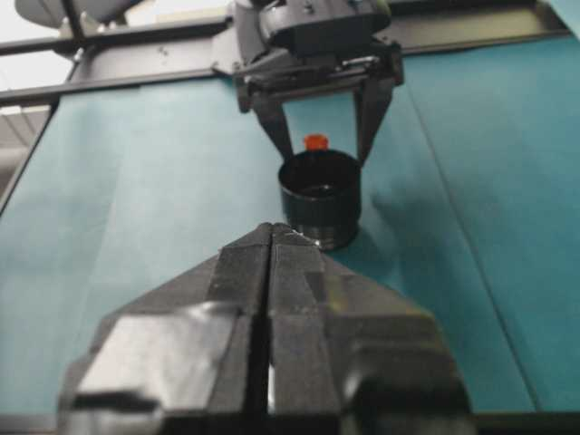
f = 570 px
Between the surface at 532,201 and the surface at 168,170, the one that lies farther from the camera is the surface at 168,170.
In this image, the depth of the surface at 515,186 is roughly 556 mm.
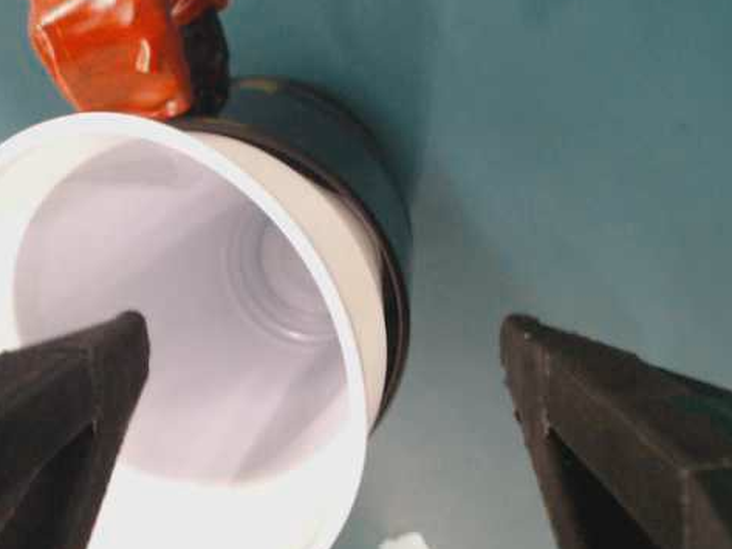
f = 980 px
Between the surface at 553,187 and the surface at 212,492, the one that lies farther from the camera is the surface at 553,187.
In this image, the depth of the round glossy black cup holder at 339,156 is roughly 176 mm.
